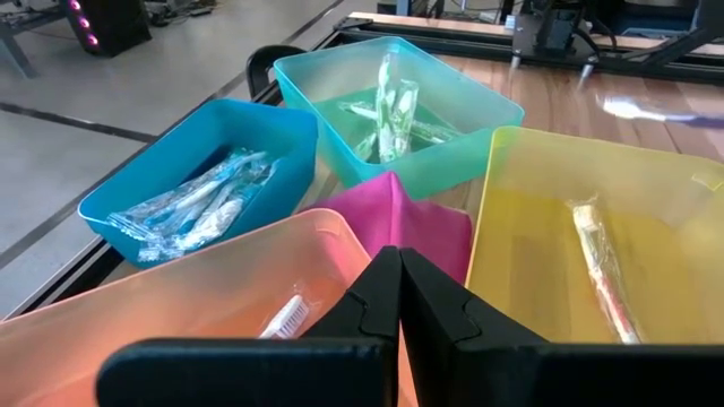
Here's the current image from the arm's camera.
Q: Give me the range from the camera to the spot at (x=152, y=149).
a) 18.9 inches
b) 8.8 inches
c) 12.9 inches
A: c
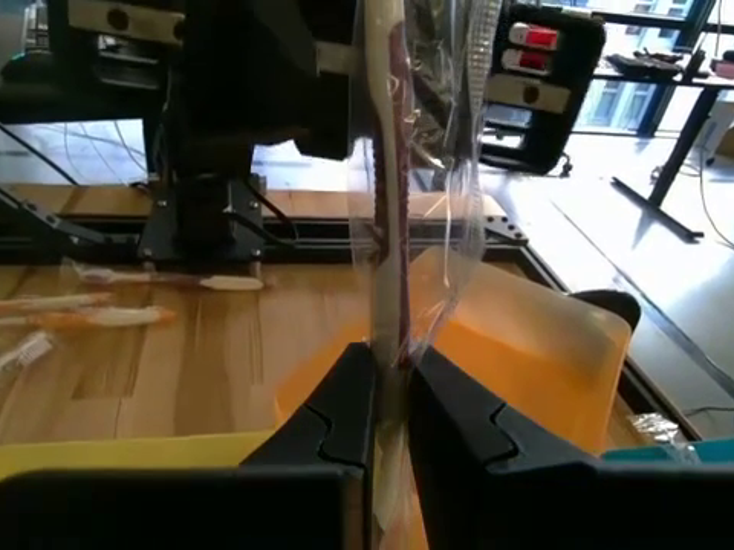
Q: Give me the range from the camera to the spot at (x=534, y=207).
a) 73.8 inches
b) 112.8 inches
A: b
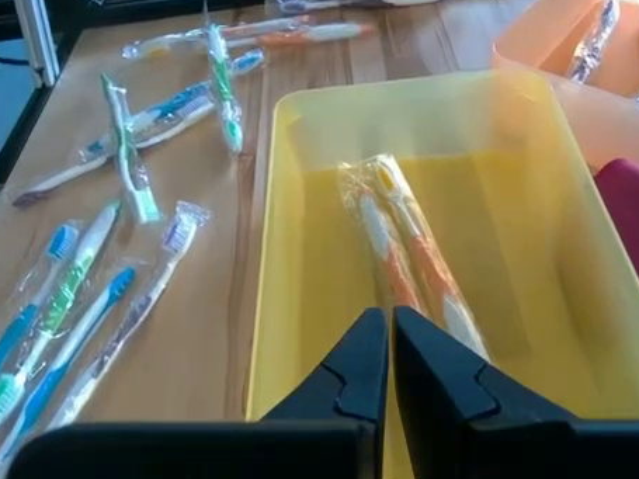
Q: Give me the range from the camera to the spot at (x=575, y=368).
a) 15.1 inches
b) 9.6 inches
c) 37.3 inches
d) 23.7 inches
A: b
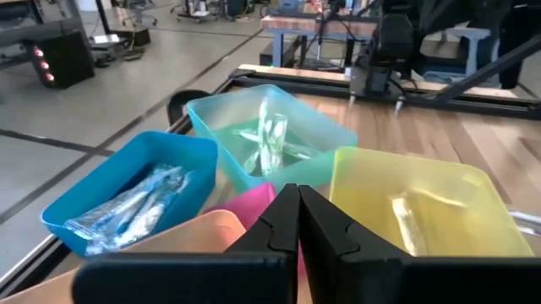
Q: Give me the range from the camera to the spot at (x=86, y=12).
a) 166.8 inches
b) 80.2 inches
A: a
